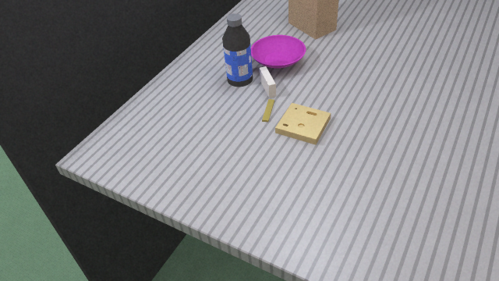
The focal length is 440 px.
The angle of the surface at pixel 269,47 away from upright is 53°.
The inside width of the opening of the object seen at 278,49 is 11.9 centimetres.
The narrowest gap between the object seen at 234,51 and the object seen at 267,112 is 7.3 centimetres.
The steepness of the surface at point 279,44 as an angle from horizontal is 40°.
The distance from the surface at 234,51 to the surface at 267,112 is 14.4 centimetres.
